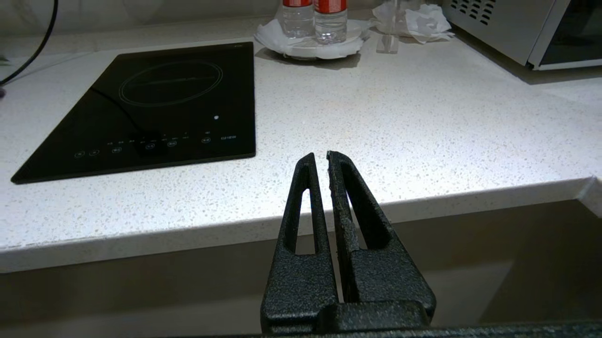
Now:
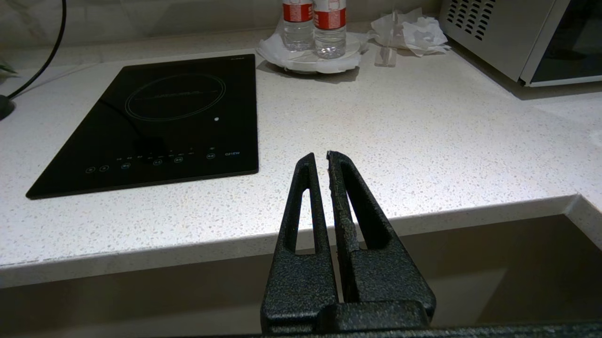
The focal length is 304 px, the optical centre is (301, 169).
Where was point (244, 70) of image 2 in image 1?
[242, 57]
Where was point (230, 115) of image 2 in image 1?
[226, 101]
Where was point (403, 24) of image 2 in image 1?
[406, 10]
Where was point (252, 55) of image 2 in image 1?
[250, 43]
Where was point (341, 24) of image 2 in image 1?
[342, 8]
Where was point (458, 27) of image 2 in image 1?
[462, 13]
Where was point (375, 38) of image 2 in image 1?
[376, 25]
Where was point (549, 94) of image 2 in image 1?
[557, 78]
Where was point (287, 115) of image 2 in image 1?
[286, 100]
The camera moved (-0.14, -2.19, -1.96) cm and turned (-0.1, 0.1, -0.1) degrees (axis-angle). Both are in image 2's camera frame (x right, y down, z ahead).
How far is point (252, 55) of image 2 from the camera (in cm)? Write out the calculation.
Match in image 1: (250, 43)
Lens distortion: small
With the camera's turn undone = (250, 43) rotated by (0.1, -0.1, 0.1) degrees = (250, 42)
Parallax in y = 42 - 55 = -13 px
Pixels from centre = 42 - 169 = -127 px
Depth = (focal length * move down - pixels from centre * move ahead) / parallax = (304 * (-2.19) - (-127) * (-1.96)) / (-13) = (-665.76 - 248.92) / (-13) = -914.68 / (-13) = 70.4 cm
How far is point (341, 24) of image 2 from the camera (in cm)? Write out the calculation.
Match in image 1: (342, 8)
Lens distortion: small
With the camera's turn undone = (342, 8) rotated by (0.1, -0.1, 0.1) degrees = (342, 7)
Parallax in y = 7 - 24 = -17 px
Pixels from centre = 7 - 169 = -162 px
Depth = (focal length * move down - pixels from centre * move ahead) / parallax = (304 * (-2.19) - (-162) * (-1.96)) / (-17) = (-665.76 - 317.52) / (-17) = -983.28 / (-17) = 57.8 cm
